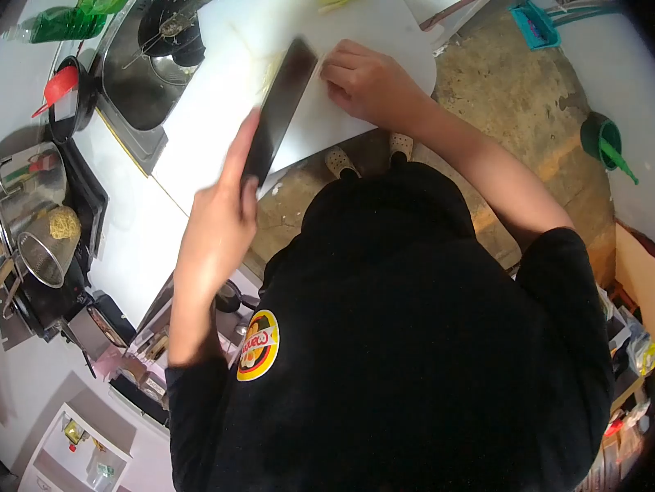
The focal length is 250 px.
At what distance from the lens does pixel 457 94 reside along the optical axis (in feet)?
2.920

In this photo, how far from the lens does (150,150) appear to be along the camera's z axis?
1.116 ft

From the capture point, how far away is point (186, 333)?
229 mm

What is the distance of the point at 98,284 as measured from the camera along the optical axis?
0.589m

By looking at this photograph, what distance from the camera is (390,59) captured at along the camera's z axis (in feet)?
0.622

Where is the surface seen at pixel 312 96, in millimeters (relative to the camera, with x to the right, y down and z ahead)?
(-14, -168, 249)

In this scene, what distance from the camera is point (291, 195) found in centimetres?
130.0

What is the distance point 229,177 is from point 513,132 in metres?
1.333

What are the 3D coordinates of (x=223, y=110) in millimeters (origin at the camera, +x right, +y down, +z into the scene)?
(-138, -184, 286)

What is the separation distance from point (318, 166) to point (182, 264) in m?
1.058

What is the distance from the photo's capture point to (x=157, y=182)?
0.358m

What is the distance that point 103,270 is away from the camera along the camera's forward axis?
1.762ft

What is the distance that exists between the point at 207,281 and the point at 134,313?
672mm

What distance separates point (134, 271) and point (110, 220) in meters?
0.147

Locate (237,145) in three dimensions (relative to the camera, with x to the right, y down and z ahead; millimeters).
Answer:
(-74, -85, 191)

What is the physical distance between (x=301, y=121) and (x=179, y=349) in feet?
0.992

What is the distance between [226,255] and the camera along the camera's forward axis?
0.208 meters
